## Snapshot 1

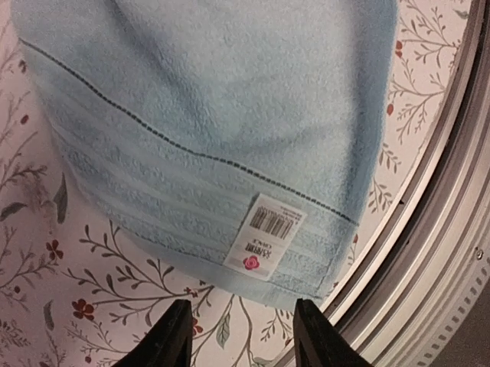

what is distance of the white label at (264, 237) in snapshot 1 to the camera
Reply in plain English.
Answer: About 14.9 centimetres.
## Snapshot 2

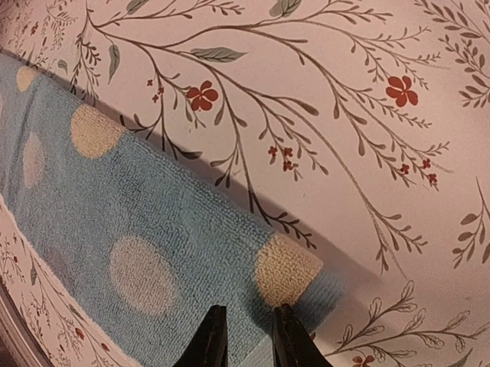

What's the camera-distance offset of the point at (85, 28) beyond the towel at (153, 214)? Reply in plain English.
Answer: That's about 2.8 centimetres.
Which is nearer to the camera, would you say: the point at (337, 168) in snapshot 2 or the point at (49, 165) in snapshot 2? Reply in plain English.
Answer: Closer: the point at (337, 168) in snapshot 2
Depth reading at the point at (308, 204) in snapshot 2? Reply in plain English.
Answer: Close to 10.5 centimetres.
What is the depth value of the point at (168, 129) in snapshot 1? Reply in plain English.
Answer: The point at (168, 129) in snapshot 1 sits about 14.0 centimetres away.
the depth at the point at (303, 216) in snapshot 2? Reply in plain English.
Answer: 10.6 centimetres from the camera.
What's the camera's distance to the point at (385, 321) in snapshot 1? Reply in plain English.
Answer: It's about 16.2 centimetres away.
